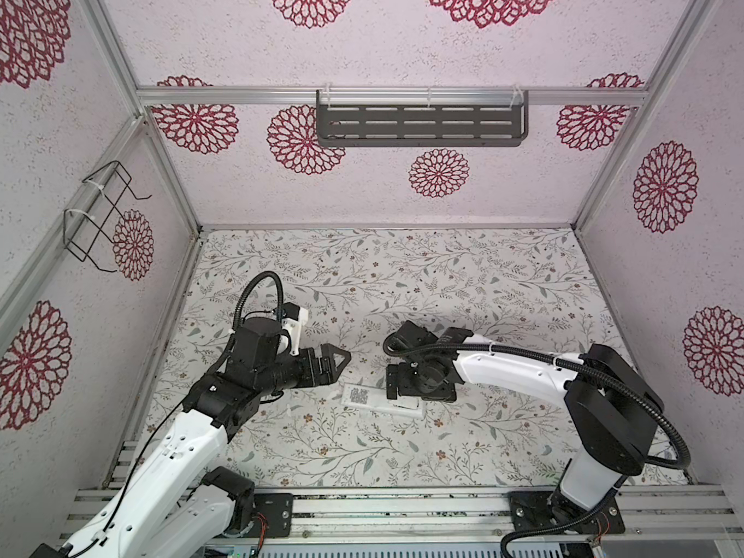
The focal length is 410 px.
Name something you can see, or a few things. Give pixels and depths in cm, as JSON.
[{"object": "aluminium front rail", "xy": [273, 516], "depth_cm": 74.5}]
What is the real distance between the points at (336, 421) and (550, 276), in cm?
69.7
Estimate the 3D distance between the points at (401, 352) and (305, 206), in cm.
64.2
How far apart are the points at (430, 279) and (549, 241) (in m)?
0.396
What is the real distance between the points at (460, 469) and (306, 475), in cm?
30.6
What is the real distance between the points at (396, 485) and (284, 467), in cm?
22.6
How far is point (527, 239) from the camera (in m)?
1.214
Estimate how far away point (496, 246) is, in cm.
119.2
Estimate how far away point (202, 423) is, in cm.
51.6
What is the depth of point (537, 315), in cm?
104.3
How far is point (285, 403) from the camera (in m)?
0.894
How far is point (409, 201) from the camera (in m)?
1.228
